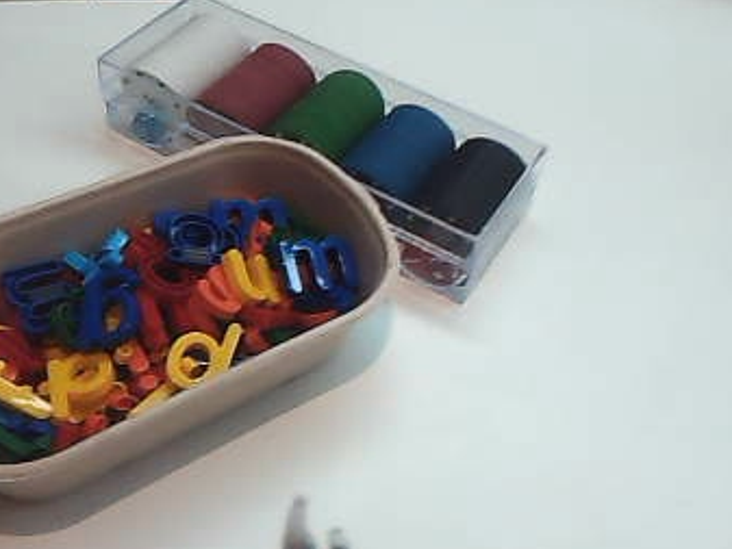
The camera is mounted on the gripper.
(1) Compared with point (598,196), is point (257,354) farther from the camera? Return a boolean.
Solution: false
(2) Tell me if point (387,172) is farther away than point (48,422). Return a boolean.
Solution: true
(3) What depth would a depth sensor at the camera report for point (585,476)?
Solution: 0.389 meters
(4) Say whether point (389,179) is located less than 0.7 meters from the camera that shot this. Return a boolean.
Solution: true
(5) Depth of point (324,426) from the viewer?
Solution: 0.395 meters
